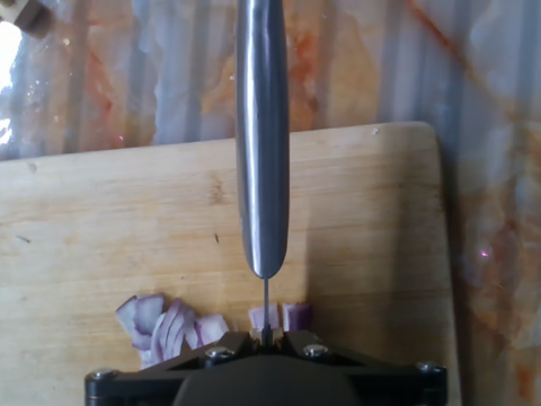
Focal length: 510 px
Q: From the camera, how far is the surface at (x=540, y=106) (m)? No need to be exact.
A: 0.30m
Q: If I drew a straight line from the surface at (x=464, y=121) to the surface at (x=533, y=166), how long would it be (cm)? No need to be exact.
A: 5cm
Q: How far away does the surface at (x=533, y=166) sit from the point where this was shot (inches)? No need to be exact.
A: 12in
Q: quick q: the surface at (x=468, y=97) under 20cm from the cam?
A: no
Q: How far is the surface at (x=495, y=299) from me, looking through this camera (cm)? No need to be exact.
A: 31cm
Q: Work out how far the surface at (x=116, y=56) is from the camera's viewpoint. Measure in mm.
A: 331mm
